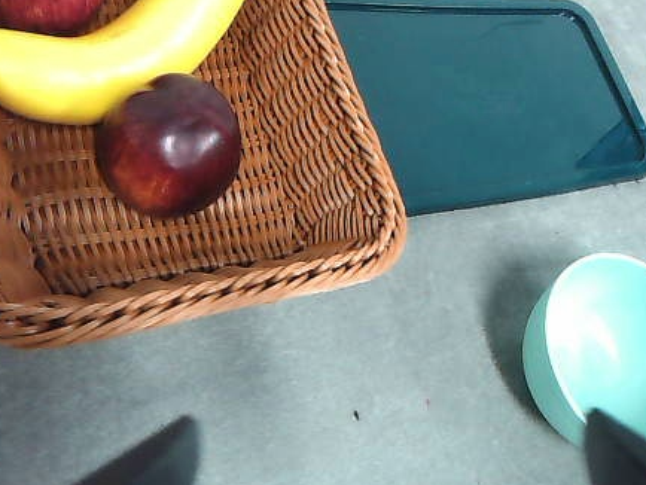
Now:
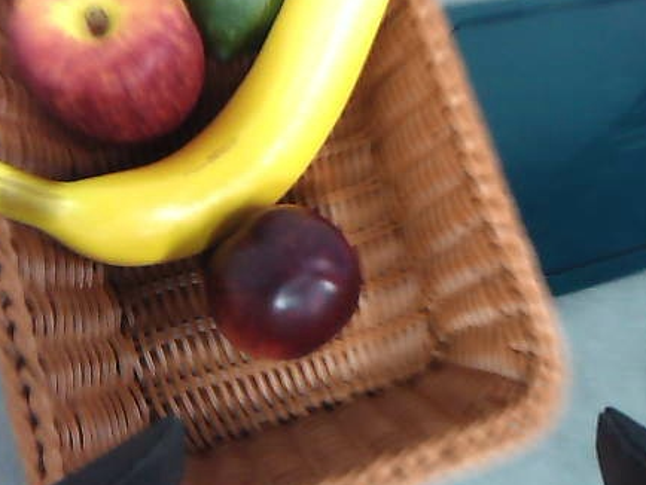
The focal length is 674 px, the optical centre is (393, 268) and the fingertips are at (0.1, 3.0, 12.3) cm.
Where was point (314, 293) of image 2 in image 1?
[202, 136]
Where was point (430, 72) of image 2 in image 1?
[303, 4]
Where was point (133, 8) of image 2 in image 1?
out of view
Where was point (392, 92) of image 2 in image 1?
[269, 28]
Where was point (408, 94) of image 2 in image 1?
[283, 26]
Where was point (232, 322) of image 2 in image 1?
[127, 156]
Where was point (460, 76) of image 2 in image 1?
[326, 13]
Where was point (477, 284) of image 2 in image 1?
[337, 170]
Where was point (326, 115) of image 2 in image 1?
[219, 19]
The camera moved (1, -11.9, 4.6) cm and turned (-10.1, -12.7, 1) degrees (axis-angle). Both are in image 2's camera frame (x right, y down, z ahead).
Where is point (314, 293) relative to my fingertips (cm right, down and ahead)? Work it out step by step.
Match in image 1: (202, 136)
Lens distortion: small
Corrected for the turn = (202, 136) rotated by (10.1, 12.7, -1) degrees = (348, 16)
Disparity in y = 16 - 293 = -277 px
Pixels from centre = 16 - 268 = -252 px
Depth = (focal length * move down - pixels from centre * move ahead) / disparity = (674 * (-11.9) - (-252) * 4.6) / (-277) = (-8020.6 - (-1159.2)) / (-277) = -6861.4 / (-277) = 24.8 cm
Right of the camera = (x - centre x) * depth / focal length = (314 - 393) * 24.8 / 674 = -2.9 cm
Down from the camera = (y - centre y) * depth / focal length = (293 - 268) * 24.8 / 674 = 0.9 cm
From the fingertips = (right, down, depth) - fingertips = (-2.9, 0.9, 24.8) - (0.1, 3.0, 12.3) = (-3.0, -2.1, 12.5) cm
If I closed now, would that point be between the fingertips? no
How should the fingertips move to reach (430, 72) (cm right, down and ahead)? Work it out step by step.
Match in image 1: (303, 4)
Lens distortion: small
Corrected for the turn = (303, 4) rotated by (10.1, 12.7, -1) degrees = (446, -143)
Disparity in y = -143 - 72 = -215 px
Pixels from centre = -143 - 268 = -411 px
Depth = (focal length * move down - pixels from centre * move ahead) / disparity = (674 * (-11.9) - (-411) * 4.6) / (-215) = (-8020.6 - (-1890.6)) / (-215) = -6130 / (-215) = 28.5 cm
Right of the camera = (x - centre x) * depth / focal length = (430 - 393) * 28.5 / 674 = 1.6 cm
Down from the camera = (y - centre y) * depth / focal length = (72 - 268) * 28.5 / 674 = -8.3 cm
From the fingertips = (right, down, depth) - fingertips = (1.6, -8.3, 28.5) - (0.1, 3.0, 12.3) = (1.5, -11.3, 16.2) cm
If I closed now, would that point be between the fingertips? no
